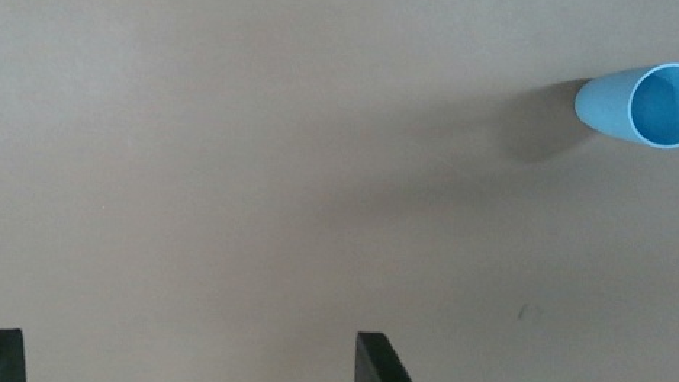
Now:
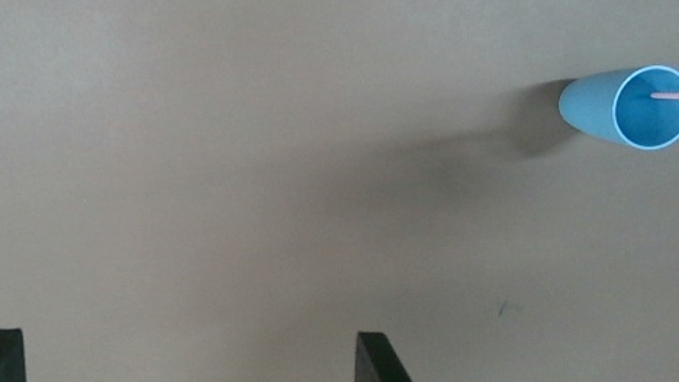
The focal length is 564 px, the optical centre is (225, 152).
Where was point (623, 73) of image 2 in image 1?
[638, 71]
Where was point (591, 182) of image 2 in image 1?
[609, 182]
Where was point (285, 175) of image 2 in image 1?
[300, 179]
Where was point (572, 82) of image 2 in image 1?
[587, 81]
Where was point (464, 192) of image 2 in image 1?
[481, 194]
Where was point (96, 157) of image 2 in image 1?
[114, 164]
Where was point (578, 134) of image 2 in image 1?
[594, 134]
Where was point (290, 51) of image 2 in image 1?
[303, 57]
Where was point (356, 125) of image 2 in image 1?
[370, 129]
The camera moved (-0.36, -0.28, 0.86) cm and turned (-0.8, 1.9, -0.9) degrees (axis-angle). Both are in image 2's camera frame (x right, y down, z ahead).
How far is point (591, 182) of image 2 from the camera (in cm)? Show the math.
Match in image 1: (609, 182)
Lens distortion: small
Corrected for the turn = (609, 182) rotated by (0.8, -1.9, 0.9) degrees = (582, 179)
Shift in x = 582 - 591 = -9 px, too small to triangulate
Estimated depth: about 63.0 cm
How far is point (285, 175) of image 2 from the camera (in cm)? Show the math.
Match in image 1: (300, 179)
Lens distortion: small
Corrected for the turn = (300, 179) rotated by (0.8, -1.9, 0.9) degrees = (281, 172)
Shift in x = 281 - 285 = -4 px, too small to triangulate
Estimated depth: about 62.2 cm
